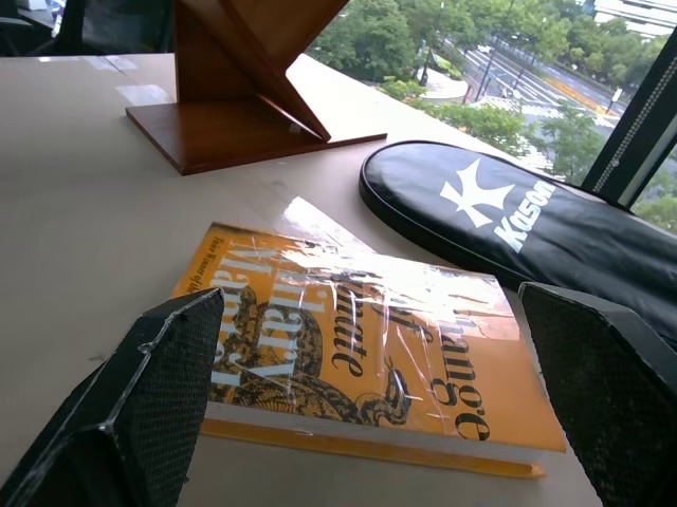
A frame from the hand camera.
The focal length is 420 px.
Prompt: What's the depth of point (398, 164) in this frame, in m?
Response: ~0.471 metres

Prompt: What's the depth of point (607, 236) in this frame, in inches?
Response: ~16.6 inches

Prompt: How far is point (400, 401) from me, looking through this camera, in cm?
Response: ~19.2 centimetres

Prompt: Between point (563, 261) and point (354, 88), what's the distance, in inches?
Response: ~19.6 inches

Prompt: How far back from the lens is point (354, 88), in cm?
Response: ~73.4 centimetres

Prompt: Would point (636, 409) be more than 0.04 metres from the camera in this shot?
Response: yes

